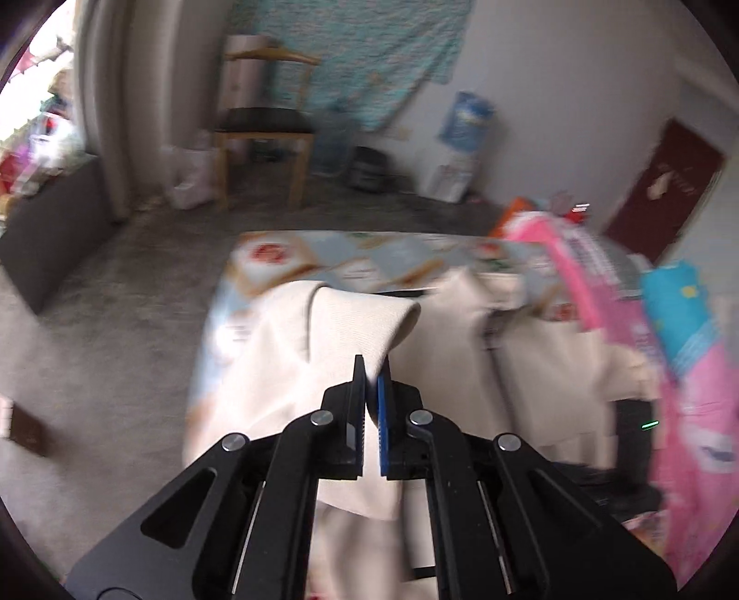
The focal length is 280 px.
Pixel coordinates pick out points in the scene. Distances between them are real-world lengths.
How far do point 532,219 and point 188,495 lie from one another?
0.93 m

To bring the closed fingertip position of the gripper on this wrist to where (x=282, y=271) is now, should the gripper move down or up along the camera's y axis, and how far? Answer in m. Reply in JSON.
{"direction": "up", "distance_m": 0.068}

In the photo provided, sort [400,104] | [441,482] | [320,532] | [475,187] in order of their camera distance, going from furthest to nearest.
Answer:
[475,187], [400,104], [320,532], [441,482]

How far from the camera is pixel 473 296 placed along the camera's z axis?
0.39 m

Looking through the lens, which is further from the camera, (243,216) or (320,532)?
(243,216)

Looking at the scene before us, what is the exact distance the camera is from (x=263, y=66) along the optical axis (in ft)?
3.58

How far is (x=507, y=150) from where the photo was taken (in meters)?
1.72

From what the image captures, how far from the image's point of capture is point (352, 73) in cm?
128.9

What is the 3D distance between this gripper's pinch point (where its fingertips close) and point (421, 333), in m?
0.27

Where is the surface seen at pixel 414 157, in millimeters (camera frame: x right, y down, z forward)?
(292, -930, 1761)

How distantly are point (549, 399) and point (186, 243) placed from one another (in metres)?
1.25

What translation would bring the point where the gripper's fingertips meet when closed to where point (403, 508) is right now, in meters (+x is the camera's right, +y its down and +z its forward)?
(0.033, 0.185, 0.097)

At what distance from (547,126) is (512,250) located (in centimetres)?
175.5

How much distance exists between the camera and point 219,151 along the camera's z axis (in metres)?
0.90

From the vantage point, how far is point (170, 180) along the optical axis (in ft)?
3.29

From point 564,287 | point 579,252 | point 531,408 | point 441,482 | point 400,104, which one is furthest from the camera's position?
point 400,104

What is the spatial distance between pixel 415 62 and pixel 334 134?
68.7cm

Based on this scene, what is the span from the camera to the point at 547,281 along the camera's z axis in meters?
0.56

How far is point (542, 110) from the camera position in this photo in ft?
4.76

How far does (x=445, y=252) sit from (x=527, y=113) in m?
1.80

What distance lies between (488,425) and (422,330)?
0.530ft

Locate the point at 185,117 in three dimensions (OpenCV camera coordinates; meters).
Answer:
(-0.906, -0.862, 0.959)

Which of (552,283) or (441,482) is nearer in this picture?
(441,482)

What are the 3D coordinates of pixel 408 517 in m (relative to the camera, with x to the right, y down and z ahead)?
(0.038, 0.227, 0.221)

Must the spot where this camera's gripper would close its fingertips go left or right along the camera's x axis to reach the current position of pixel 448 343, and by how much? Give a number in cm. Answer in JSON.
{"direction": "right", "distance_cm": 11.1}

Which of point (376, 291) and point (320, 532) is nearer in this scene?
point (320, 532)

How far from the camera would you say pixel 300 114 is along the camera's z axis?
3.635 feet
